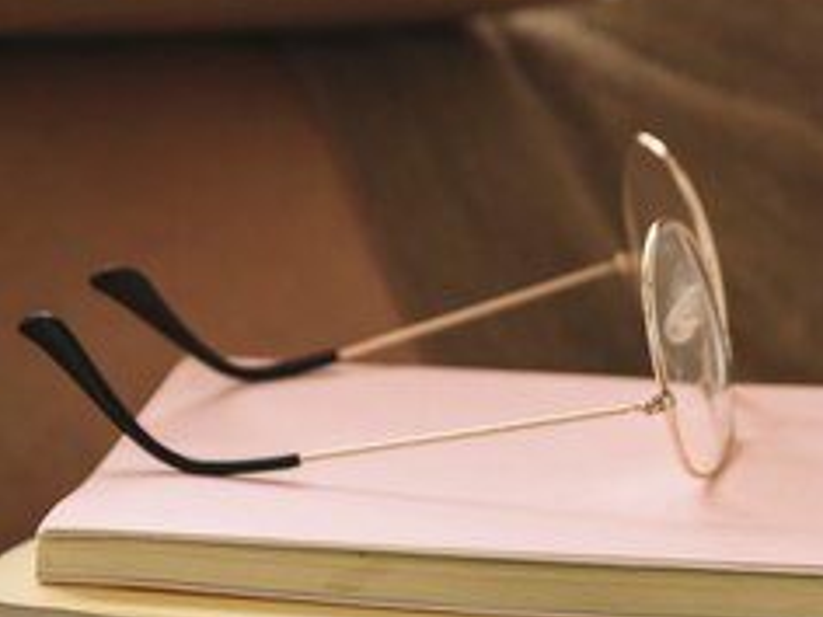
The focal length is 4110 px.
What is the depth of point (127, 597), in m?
0.770
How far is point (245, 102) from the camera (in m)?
1.009
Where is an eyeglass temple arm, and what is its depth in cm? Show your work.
Position in the image: (273, 465)
Edges: (22, 332), (664, 409)
Span in the image = √((664 − 22)² + (409 − 332)²) = 647 px
Physical span ≈ 12.5 cm
Depth = focal length × physical span ÷ span in the image = 4110 × 12.5 ÷ 647 = 79.4 cm
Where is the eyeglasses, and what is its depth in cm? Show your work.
Position in the image: (643, 263)
Edges: (78, 381), (727, 318)
Span in the image = √((727 − 78)² + (381 − 318)²) = 652 px
Physical span ≈ 12.6 cm
Depth = focal length × physical span ÷ span in the image = 4110 × 12.6 ÷ 652 = 79.4 cm
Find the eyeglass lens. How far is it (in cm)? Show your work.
Position in the image: (688, 346)
Edges: (664, 221), (709, 475)
Span in the image = √((709 − 664)² + (475 − 221)²) = 258 px
Physical span ≈ 5.0 cm
Depth = focal length × physical span ÷ span in the image = 4110 × 5.0 ÷ 258 = 79.7 cm
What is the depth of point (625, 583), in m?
0.744
